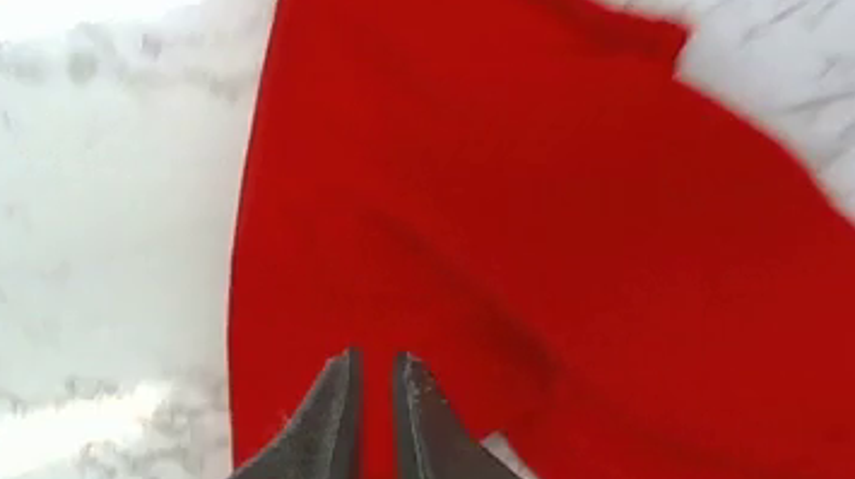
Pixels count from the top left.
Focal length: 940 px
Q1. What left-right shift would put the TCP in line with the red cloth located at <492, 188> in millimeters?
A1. 48 millimeters right

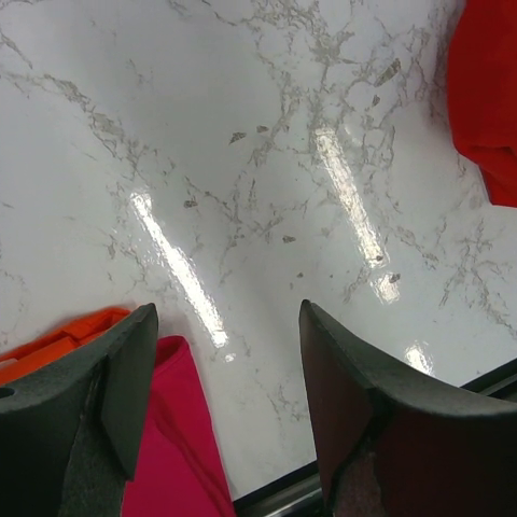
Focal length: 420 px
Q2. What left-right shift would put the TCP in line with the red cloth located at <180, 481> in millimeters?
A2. 39 millimeters left

